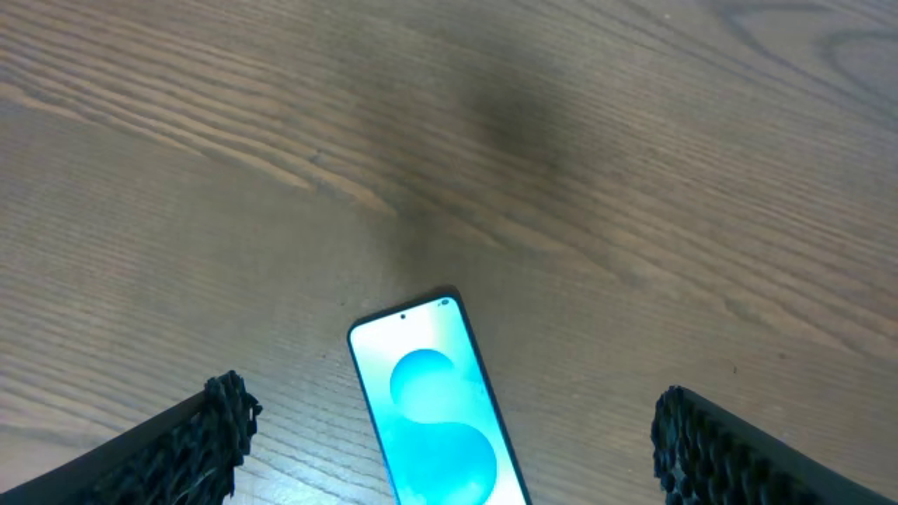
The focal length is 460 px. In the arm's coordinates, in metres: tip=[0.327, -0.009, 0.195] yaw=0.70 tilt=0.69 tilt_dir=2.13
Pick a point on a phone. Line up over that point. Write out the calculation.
Phone: at (446, 450)
Going straight down, the gripper lands at: (413, 376)
Offset right in the image ≈ 0.022 m
Offset up in the image ≈ -0.044 m
Image right, in the arm's axes = (cos(yaw), sin(yaw)) = (cos(0.70), sin(0.70)) = (0.765, 0.644)
Image up, in the arm's axes = (-sin(yaw), cos(yaw)) = (-0.644, 0.765)
Move = offset right · image right + offset up · image up = 0.022 · (0.765, 0.644) + (-0.044) · (-0.644, 0.765) = (0.045, -0.019) m
New position = tip + move = (0.327, -0.009) + (0.045, -0.019) = (0.372, -0.028) m
Distance to move = √(0.045² + (-0.019)²) = 0.049 m
Lined up before the move (within 0.02 m)? 0.049 ≥ 0.02, so no
